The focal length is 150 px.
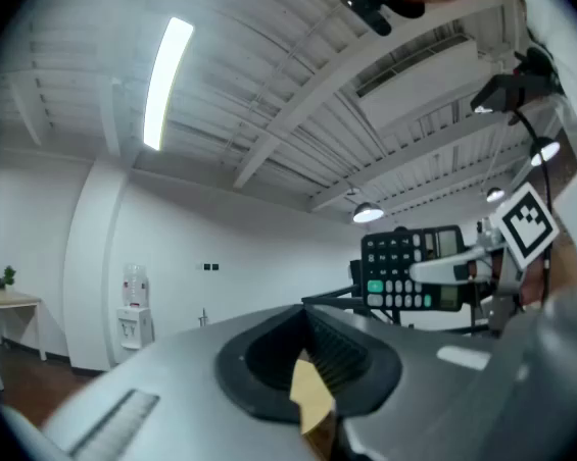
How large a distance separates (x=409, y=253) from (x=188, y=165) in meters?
2.620

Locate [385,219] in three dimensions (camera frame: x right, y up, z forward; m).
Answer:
(3.274, 0.378, 4.618)

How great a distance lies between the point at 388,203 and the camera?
3630 mm

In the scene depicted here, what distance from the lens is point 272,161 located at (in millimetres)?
2344

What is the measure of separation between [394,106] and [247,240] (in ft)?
8.446

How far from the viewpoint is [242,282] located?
212.9 cm

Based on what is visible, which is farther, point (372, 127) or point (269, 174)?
point (269, 174)

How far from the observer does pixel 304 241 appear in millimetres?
3093

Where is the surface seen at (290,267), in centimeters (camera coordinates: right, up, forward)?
(3.3, -67.2, 271.0)

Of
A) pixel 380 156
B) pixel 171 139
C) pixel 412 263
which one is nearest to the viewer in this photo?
pixel 412 263

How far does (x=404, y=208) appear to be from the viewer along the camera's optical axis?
4073mm

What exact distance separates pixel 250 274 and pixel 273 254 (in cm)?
52.7

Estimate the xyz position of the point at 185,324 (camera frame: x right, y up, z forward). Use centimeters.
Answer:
(-127.3, -113.8, 150.6)

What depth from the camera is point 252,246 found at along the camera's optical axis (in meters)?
2.387

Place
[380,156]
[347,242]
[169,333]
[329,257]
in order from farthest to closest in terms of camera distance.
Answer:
[347,242] > [329,257] > [380,156] > [169,333]

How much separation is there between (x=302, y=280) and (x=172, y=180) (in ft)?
8.846

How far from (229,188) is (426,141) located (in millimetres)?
3171

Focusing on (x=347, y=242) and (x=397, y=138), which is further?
(x=347, y=242)

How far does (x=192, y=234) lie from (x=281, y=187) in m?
1.887

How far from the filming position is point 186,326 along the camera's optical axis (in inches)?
59.13

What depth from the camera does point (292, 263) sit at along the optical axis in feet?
9.049

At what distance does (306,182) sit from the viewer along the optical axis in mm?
2938

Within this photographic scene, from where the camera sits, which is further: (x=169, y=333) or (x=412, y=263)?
(x=169, y=333)
